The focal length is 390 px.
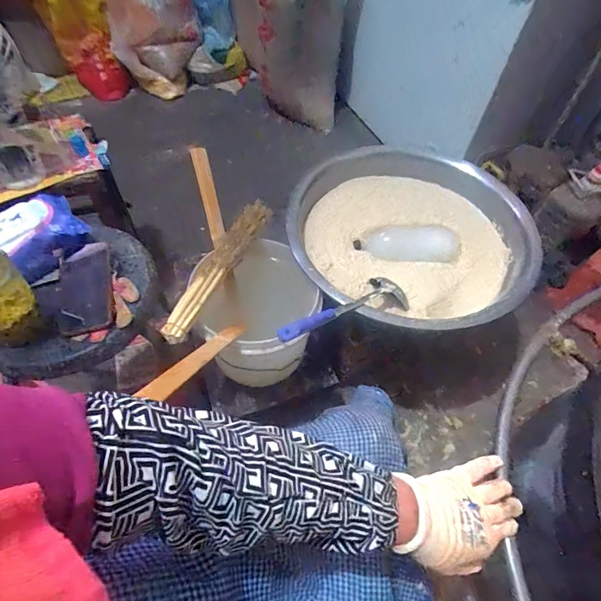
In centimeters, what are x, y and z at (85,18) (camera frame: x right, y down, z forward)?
(-77.1, -101.3, 141.5)

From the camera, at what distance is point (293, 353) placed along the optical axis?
767 mm

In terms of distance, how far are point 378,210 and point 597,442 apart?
0.614 metres

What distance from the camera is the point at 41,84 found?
178.3cm

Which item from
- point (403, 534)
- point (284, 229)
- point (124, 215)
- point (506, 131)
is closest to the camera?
point (403, 534)

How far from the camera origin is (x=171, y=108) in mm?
1710

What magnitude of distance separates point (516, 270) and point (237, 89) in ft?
4.551

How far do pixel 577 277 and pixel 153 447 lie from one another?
1.206 m

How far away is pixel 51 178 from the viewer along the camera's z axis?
83.7cm

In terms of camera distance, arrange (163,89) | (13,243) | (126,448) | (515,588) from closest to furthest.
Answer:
(126,448), (515,588), (13,243), (163,89)

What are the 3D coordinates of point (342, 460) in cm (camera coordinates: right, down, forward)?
(3.7, 14.2, 33.7)

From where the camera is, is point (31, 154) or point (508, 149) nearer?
point (31, 154)

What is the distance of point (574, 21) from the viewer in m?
0.960

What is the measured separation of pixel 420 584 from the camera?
0.489m

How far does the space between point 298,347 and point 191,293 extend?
0.230m

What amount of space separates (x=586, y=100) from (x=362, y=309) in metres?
0.972

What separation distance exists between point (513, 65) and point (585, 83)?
22.4 centimetres

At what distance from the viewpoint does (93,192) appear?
86.6 cm

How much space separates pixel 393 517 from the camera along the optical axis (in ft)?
1.058

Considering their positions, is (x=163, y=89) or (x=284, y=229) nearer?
(x=284, y=229)

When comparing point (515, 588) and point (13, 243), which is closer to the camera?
point (515, 588)

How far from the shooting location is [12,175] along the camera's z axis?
82.4 cm

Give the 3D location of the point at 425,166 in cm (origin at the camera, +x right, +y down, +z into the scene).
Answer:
(32.5, -34.6, 101.5)
